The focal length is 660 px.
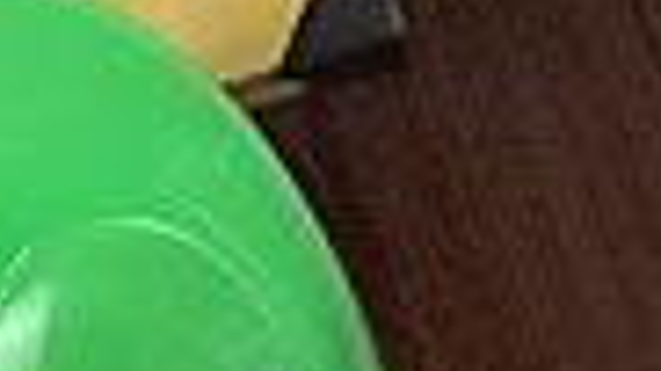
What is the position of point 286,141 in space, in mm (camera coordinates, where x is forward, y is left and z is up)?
(1023, 70, 68)

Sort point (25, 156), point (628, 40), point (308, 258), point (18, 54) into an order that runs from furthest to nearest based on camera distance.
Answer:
point (628, 40) → point (25, 156) → point (18, 54) → point (308, 258)

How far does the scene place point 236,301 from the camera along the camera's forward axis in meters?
0.167

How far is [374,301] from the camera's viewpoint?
1023 millimetres

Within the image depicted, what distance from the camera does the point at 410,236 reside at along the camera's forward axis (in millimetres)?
1001

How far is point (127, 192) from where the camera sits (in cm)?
16.7

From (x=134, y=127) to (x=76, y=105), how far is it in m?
0.016

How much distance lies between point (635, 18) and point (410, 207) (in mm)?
382

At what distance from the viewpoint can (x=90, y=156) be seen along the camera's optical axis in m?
0.160

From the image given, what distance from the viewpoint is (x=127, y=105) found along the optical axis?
13.8 centimetres

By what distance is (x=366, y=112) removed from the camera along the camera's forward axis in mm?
995

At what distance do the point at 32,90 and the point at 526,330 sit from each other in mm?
936

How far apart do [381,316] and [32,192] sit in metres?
0.886

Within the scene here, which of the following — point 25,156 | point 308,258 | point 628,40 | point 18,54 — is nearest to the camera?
point 308,258

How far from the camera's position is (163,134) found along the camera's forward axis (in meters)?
0.140

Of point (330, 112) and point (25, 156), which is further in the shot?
point (330, 112)

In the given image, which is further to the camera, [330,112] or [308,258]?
[330,112]

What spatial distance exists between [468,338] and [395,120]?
0.338m

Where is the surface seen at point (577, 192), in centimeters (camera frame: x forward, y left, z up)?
(95.2, -33.1, -1.0)

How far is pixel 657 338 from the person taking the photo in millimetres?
955

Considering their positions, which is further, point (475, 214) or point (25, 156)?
point (475, 214)

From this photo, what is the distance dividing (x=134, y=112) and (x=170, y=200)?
0.103 ft

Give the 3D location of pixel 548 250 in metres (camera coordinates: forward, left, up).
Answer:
(0.968, -0.298, -0.091)
